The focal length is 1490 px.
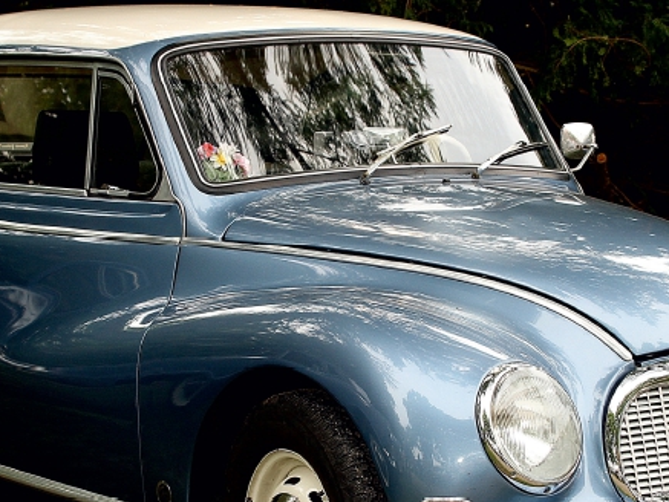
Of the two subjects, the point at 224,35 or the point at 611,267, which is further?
the point at 224,35

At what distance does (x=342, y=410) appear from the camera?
386 cm

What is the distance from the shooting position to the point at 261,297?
4172 millimetres

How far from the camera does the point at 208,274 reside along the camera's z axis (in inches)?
176

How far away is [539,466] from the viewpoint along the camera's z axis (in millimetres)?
3557

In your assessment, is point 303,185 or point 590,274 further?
point 303,185

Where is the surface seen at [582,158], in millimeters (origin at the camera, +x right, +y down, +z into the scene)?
(937, -350, 5618)

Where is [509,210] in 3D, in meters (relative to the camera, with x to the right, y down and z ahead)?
(0.54, -0.13, 4.60)

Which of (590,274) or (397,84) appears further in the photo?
(397,84)

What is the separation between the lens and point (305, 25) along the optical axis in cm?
518

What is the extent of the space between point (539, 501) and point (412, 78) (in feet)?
6.79

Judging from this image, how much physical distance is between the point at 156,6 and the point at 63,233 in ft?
3.55

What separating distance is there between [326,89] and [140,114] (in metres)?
0.64

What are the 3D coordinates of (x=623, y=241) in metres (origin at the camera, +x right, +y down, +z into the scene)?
(0.85, -0.03, 4.34)

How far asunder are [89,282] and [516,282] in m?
1.51

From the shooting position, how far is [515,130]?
540cm

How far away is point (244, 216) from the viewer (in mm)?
4550

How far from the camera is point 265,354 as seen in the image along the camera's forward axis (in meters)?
3.98

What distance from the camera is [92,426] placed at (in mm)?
4599

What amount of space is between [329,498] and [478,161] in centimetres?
174

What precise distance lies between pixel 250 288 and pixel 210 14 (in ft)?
4.42
